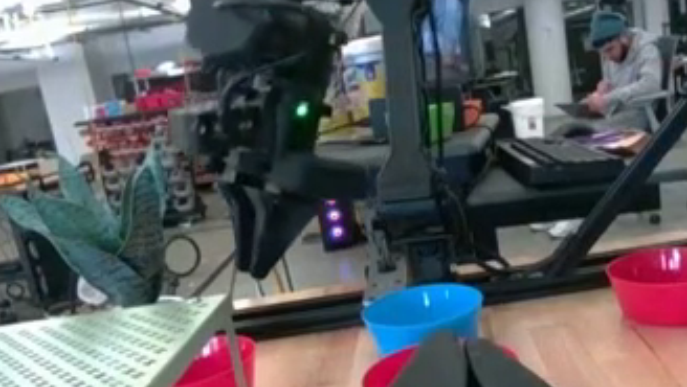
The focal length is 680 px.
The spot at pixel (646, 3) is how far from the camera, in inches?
173.9
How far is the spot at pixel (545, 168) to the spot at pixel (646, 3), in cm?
385.8
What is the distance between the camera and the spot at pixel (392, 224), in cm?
75.6
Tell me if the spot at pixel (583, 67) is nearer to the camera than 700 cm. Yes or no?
Yes.
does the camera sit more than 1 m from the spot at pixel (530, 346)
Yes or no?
No.
